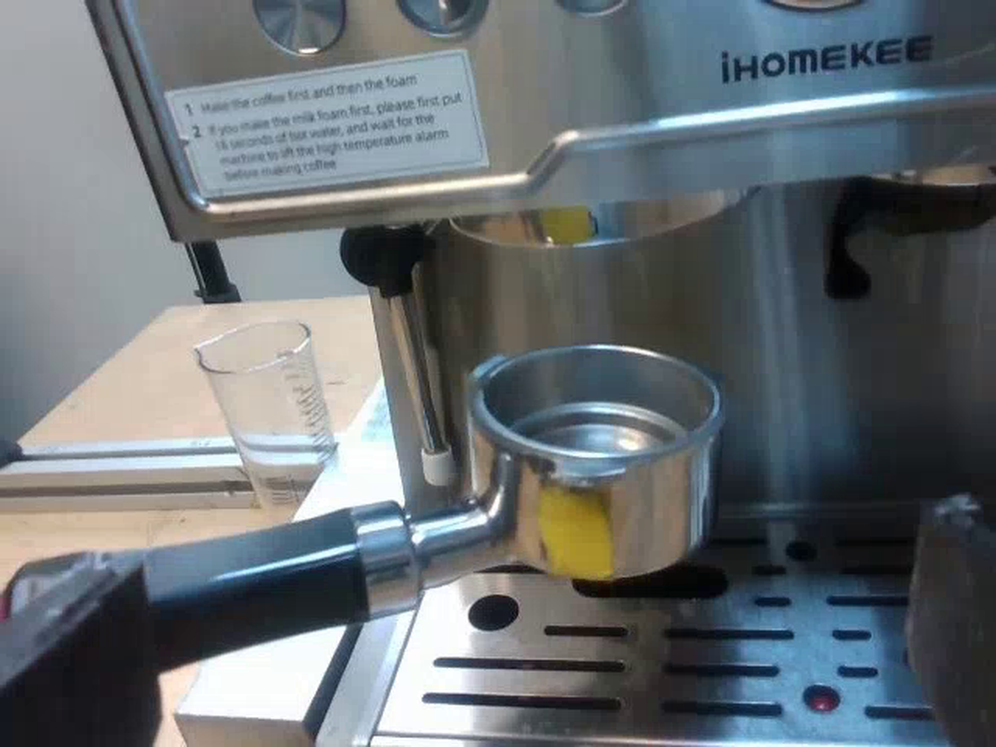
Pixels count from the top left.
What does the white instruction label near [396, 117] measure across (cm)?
Approx. 2.4 cm

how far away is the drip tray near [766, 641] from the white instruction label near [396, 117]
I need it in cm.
Approx. 21.1 cm

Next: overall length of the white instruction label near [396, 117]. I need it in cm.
Approx. 6.9 cm

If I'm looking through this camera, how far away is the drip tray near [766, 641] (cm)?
Approx. 31.8 cm

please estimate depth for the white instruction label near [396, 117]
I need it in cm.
Approx. 20.8 cm

